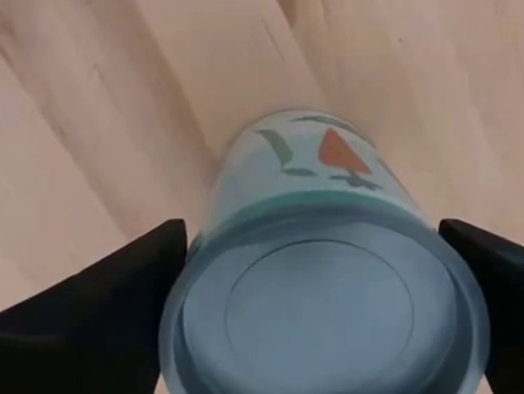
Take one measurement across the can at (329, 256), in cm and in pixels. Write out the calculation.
Real size ≈ 5.0 cm
Edge pixels: (188, 256), (459, 256)
Size in pixels = 459 − 188 = 271 px
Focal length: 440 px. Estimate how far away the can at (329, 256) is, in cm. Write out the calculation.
Depth = focal length × real size ÷ size in pixels = 440 × 5.0 ÷ 271 = 8.1 cm
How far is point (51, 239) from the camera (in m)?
0.161
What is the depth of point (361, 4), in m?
0.138
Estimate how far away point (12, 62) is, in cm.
14.3
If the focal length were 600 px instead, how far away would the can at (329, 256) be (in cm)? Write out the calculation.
Depth = focal length × real size ÷ size in pixels = 600 × 5.0 ÷ 271 = 11.1 cm
